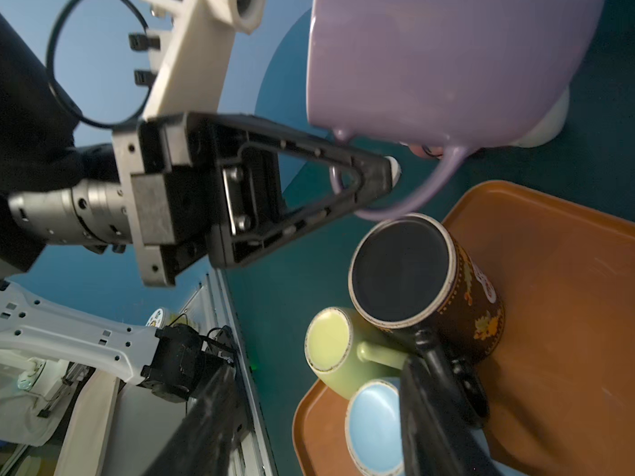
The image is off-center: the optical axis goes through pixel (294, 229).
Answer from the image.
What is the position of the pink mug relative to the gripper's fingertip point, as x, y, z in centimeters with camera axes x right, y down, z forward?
(5.1, -10.4, 1.0)
